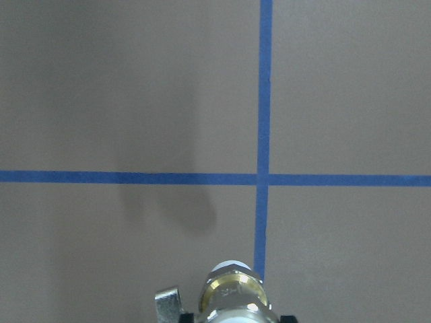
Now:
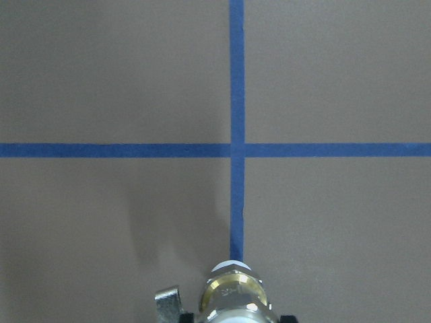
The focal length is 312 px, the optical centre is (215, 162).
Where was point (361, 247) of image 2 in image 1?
[364, 261]
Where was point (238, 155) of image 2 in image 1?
[263, 183]
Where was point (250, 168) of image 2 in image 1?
[273, 194]
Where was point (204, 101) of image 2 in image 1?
[235, 139]
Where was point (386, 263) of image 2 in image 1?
[386, 275]
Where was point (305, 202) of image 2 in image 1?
[318, 223]
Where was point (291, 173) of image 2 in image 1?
[307, 199]
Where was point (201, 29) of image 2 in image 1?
[234, 79]
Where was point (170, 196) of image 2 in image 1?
[205, 216]
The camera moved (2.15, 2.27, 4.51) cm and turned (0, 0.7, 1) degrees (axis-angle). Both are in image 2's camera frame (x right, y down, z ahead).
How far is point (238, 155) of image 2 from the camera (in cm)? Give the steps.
In image 1: (263, 183)
Lens distortion: small
Corrected for the turn = (263, 183) rotated by (0, -0.7, -1) degrees = (259, 182)
Parallax in y = 182 - 155 = 27 px
Pixels from centre = 182 - 162 = 20 px
Depth = (focal length * move down - pixels from centre * move ahead) / parallax = (312 * 2.27 - 20 * 4.51) / 27 = (708.24 - 90.2) / 27 = 618.04 / 27 = 22.9 cm
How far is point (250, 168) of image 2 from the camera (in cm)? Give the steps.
In image 1: (273, 194)
Lens distortion: small
Corrected for the turn = (273, 194) rotated by (0, -0.7, -1) degrees = (270, 193)
Parallax in y = 193 - 168 = 25 px
Pixels from centre = 193 - 162 = 31 px
Depth = (focal length * move down - pixels from centre * move ahead) / parallax = (312 * 2.27 - 31 * 4.51) / 25 = (708.24 - 139.81) / 25 = 568.43 / 25 = 22.7 cm
